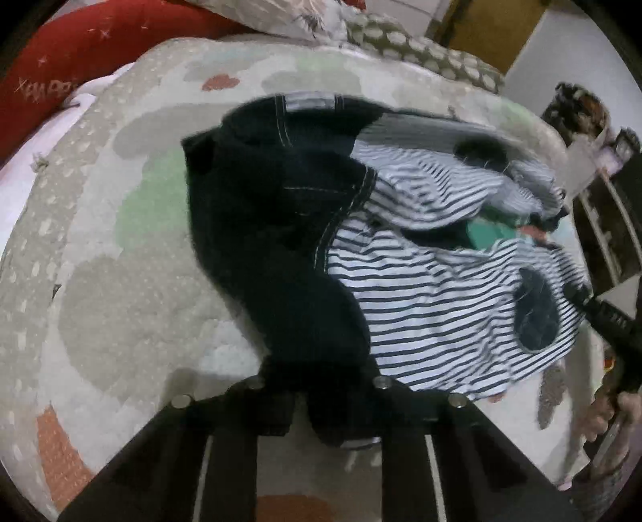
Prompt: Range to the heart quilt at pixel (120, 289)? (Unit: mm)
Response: 111 millimetres

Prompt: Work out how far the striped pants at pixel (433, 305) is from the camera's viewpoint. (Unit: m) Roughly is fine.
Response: 0.13 metres

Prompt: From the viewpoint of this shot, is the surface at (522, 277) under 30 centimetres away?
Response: yes

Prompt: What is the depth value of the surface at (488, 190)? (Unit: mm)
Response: 151 millimetres

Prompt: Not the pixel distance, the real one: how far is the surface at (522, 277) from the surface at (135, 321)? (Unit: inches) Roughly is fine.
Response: 11 inches

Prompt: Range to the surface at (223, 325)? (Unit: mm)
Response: 119 millimetres

